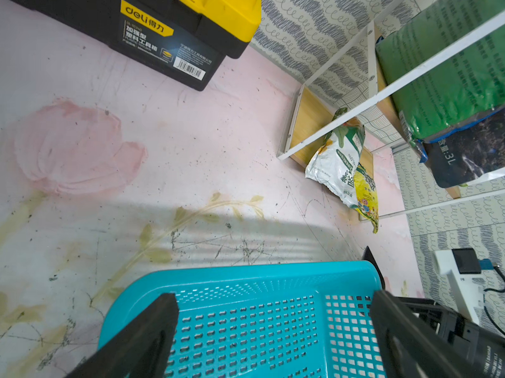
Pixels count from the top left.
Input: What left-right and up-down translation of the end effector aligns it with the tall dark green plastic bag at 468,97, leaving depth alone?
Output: right: 216 millimetres / up: 62 millimetres
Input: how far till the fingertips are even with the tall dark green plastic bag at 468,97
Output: roughly 188 millimetres
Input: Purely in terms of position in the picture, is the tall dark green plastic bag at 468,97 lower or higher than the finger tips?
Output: higher
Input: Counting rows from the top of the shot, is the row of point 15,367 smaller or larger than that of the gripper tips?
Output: larger
